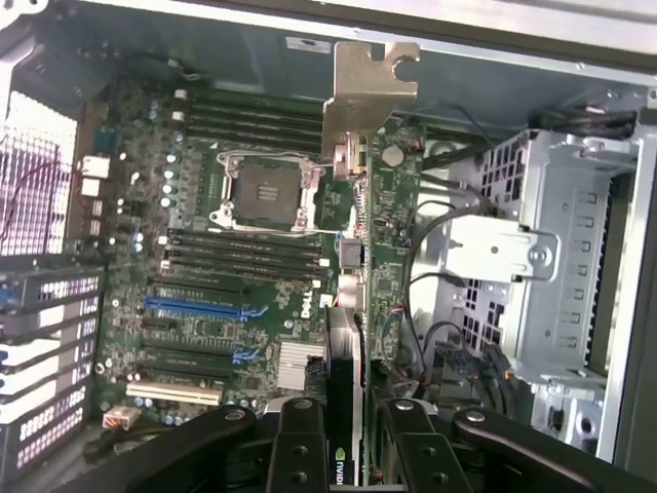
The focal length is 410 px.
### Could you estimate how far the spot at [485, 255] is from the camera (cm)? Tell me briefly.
About 31.0 centimetres.

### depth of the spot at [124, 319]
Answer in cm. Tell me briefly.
Around 38.4 centimetres.

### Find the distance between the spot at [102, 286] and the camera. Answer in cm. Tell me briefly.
37.6 centimetres from the camera.

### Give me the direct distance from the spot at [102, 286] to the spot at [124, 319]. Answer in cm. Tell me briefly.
Roughly 3.8 centimetres in a straight line.

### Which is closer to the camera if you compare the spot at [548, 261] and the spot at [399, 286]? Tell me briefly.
Going with the spot at [548, 261].

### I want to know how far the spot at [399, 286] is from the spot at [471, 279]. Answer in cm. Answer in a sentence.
I get 7.1 centimetres.

